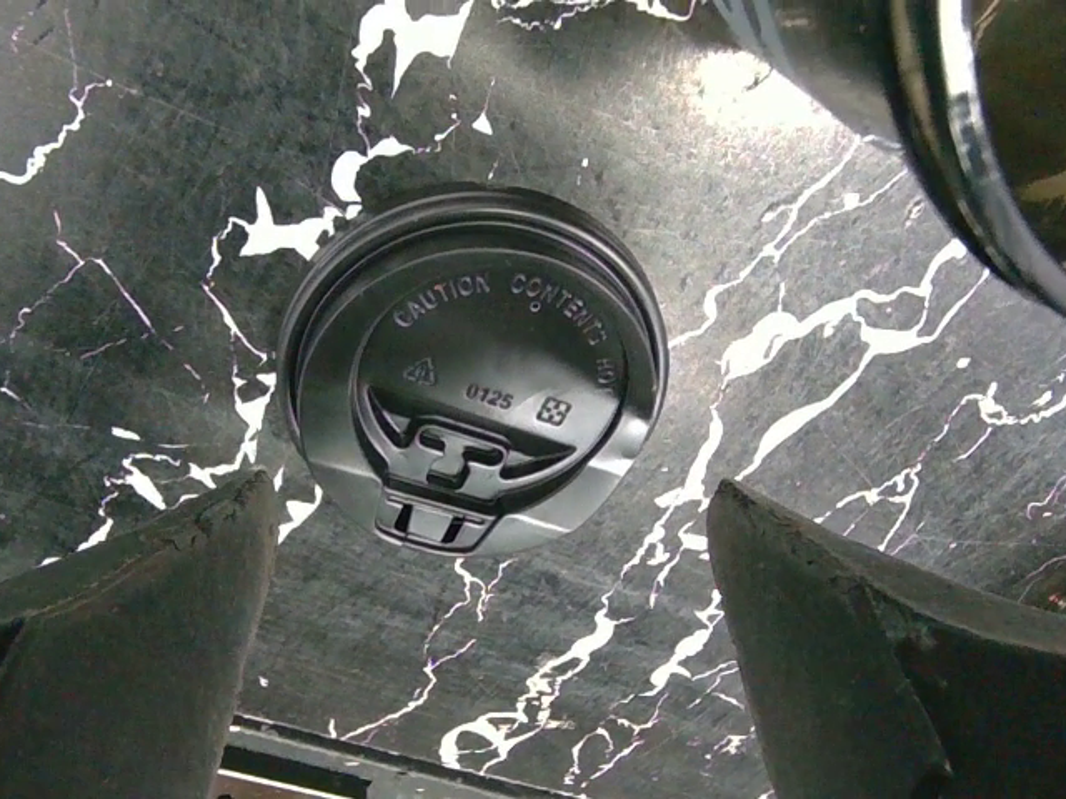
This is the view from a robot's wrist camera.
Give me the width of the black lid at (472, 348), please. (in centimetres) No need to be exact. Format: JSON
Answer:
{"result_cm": 8}
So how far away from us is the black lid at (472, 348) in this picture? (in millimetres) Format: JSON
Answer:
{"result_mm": 150}
